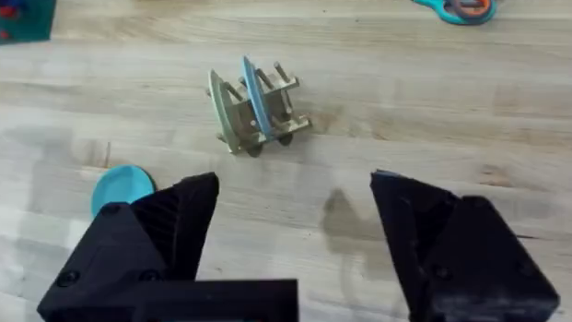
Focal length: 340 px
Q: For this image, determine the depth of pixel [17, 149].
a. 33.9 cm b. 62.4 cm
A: b. 62.4 cm
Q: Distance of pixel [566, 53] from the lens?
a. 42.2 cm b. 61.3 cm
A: a. 42.2 cm
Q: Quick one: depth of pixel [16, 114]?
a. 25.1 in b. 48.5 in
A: a. 25.1 in
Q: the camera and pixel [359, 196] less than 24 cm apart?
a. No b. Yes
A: a. No
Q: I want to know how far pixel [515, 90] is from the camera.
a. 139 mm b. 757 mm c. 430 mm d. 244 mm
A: c. 430 mm
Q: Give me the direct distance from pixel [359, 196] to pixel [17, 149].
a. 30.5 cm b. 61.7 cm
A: b. 61.7 cm
